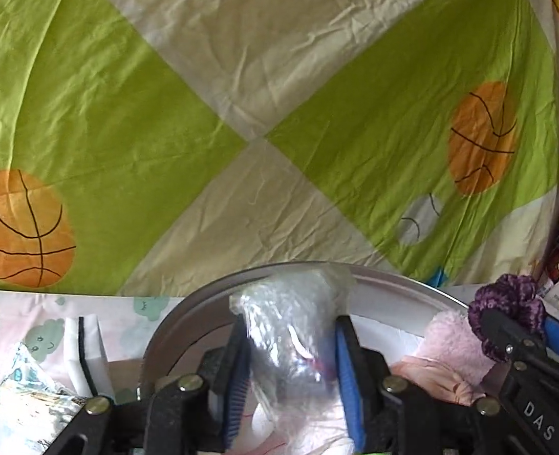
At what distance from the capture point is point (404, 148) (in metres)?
0.327

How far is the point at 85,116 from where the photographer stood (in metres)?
0.213

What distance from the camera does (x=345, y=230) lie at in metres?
0.353

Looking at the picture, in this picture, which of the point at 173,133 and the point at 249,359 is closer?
the point at 249,359

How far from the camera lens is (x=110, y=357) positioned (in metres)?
0.233

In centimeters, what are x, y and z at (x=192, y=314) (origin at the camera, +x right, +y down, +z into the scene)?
(-6.8, 6.7, 22.9)

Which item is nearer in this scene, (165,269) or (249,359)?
(249,359)

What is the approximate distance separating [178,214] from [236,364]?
0.745ft

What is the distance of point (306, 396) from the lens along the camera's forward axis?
0.106 metres

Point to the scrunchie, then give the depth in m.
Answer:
(507, 305), 0.153 m

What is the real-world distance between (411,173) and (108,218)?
1.080 ft

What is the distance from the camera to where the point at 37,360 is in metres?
0.202

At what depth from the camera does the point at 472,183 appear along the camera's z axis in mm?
356

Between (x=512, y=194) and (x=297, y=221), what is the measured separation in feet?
1.110

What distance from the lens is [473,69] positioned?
0.983ft

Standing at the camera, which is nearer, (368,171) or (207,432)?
(207,432)

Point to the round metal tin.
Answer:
(179, 321)

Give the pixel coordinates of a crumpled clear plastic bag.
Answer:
(289, 331)

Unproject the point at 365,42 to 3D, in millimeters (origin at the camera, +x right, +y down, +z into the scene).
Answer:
(78, -175, 249)

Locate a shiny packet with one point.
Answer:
[31, 387]

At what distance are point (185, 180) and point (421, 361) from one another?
0.246 meters
